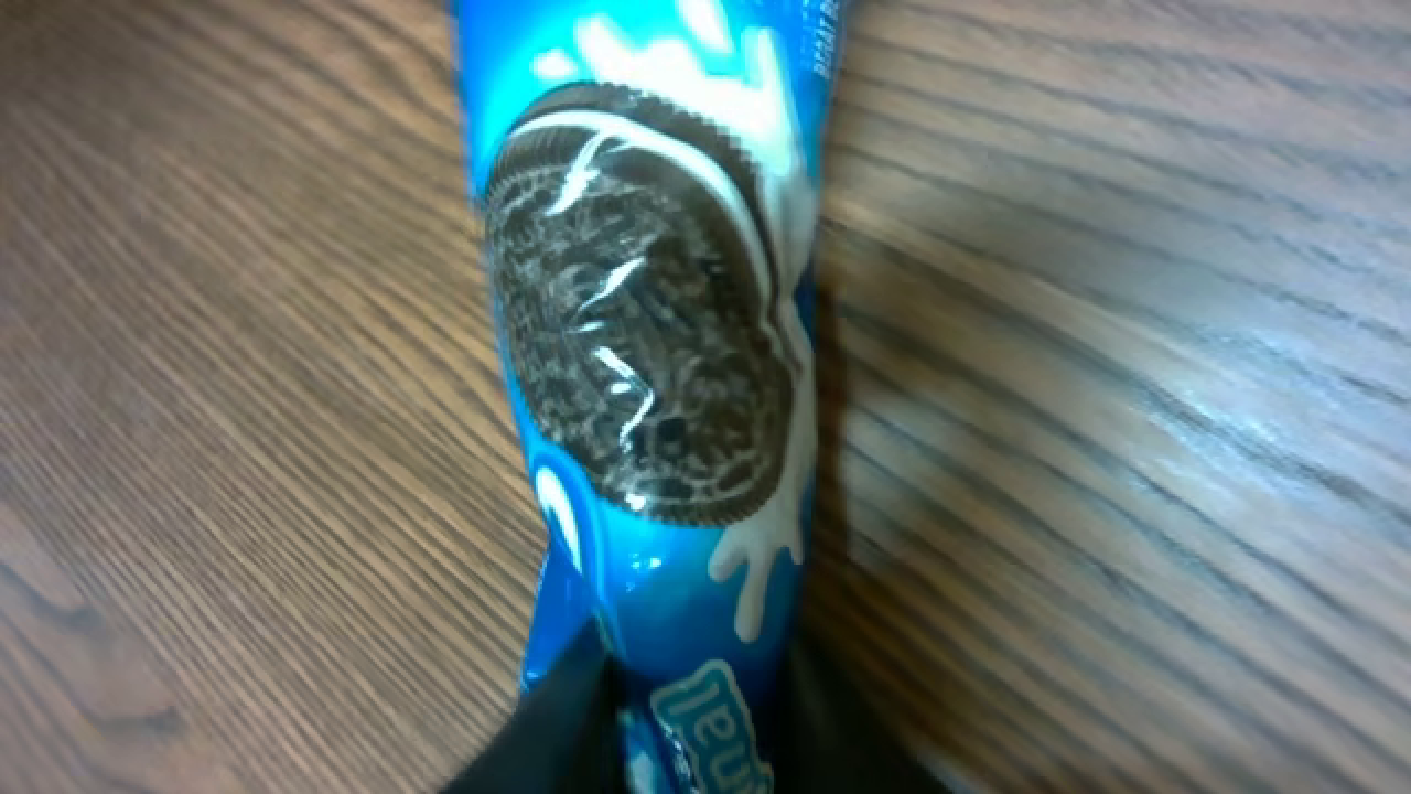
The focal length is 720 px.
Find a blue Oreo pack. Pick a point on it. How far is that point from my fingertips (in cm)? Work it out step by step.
Where the fingertips would meet: pixel (697, 656), depth ≈ 9.5 cm
Blue Oreo pack: pixel (649, 100), depth ≈ 7.4 cm
Ahead = object depth - fingertip depth = 7.4 - 9.5 = -2.1 cm
Right of the fingertips ≈ -0.5 cm
Down from the fingertips ≈ -6.5 cm
Distance = √(ahead² + right² + down²) = √((-2.1)² + (-0.5)² + (-6.5)²) = 6.8 cm
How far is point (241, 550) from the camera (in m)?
0.155
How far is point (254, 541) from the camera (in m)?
0.153
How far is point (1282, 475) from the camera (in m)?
0.088
